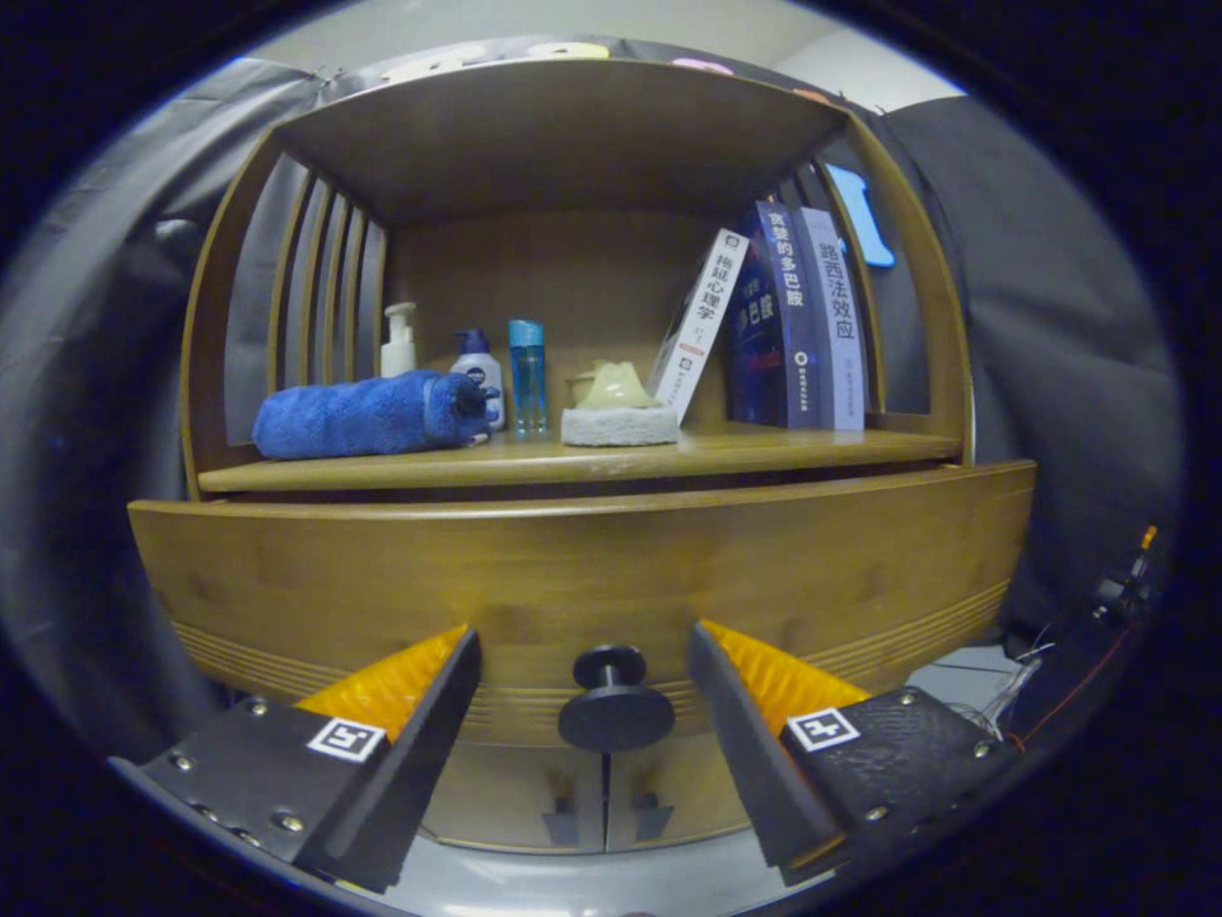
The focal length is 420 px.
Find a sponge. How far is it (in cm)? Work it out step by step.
Position in the image: (620, 424)
Edges: (561, 428), (677, 425)
Apparent size = sqrt((677 - 561)^2 + (428 - 425)^2) = 116 px
Actual size ≈ 6.8 cm
Distance = focal length * actual size / apparent size = 420 * 6.8 / 116 = 24.6 cm
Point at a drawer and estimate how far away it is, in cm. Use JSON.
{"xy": [574, 575], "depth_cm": 14.8}
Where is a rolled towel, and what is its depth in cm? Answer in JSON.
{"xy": [357, 415], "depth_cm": 24.1}
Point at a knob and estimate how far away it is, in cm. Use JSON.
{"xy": [612, 699], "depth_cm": 11.9}
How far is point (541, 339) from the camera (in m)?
0.444
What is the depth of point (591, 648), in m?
0.151
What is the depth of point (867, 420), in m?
0.315
